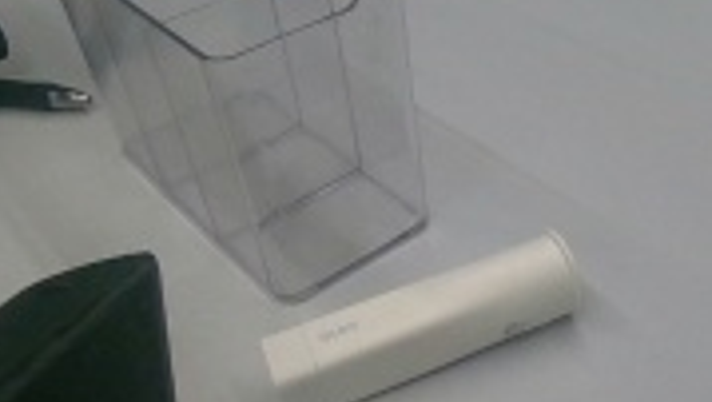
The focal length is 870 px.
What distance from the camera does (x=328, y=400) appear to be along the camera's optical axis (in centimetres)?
23.3

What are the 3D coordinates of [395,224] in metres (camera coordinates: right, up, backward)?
(0.014, -0.008, -0.284)

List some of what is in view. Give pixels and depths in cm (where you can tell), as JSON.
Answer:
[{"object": "clear plastic container", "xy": [248, 49]}, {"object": "short white tube", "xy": [423, 324], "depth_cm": 23.4}]

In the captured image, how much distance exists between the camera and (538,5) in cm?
41.2

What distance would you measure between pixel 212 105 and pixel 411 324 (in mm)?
77

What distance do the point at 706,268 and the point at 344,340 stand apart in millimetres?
117

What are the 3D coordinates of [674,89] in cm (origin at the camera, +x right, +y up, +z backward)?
(13.1, 4.6, -34.1)

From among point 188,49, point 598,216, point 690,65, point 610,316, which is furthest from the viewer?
point 690,65

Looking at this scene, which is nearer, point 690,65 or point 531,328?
point 531,328

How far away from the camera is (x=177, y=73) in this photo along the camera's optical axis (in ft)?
0.799

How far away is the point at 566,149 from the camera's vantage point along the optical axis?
0.319 metres

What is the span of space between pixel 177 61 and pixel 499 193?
0.398 ft

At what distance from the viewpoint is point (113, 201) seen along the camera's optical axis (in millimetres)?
331

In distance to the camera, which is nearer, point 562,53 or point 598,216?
point 598,216

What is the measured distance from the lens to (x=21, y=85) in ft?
1.273

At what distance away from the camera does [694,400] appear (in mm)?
221

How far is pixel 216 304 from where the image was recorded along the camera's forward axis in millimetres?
280

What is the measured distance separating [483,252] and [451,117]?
0.082 m
